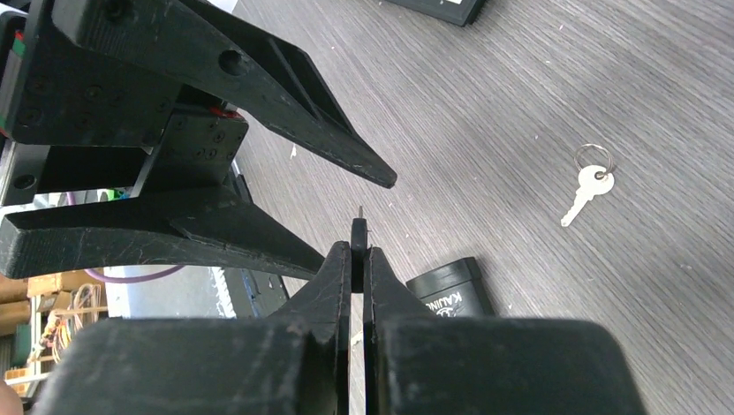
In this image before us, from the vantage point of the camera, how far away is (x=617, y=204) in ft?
0.766

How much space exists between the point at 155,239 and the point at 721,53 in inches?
11.79

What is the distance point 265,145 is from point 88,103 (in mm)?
391

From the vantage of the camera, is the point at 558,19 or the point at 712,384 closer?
the point at 712,384

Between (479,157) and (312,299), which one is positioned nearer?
(312,299)

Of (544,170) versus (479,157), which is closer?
(544,170)

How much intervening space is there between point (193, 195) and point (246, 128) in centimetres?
4.2

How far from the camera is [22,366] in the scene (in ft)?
8.843

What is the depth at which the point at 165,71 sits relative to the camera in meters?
0.114

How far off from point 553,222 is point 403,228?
12.6 centimetres

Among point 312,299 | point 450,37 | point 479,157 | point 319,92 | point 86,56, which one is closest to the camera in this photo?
point 312,299

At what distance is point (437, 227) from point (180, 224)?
21.2 cm

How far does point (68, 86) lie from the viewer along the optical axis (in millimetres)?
113

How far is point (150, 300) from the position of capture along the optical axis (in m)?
0.707

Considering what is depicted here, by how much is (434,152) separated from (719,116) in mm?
182

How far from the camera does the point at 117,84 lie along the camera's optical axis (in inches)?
4.89

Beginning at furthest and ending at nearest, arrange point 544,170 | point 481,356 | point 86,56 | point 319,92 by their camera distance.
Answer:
point 544,170 → point 319,92 → point 86,56 → point 481,356

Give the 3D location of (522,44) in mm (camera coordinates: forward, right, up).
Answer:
(285, 117, 122)

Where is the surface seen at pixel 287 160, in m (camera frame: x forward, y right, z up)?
(0.469, -0.097, 0.058)

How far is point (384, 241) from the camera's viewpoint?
0.353 metres

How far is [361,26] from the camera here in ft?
1.326

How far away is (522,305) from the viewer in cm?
26.5

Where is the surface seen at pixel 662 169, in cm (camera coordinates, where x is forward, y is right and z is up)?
(22.0, 17.2, 2.2)
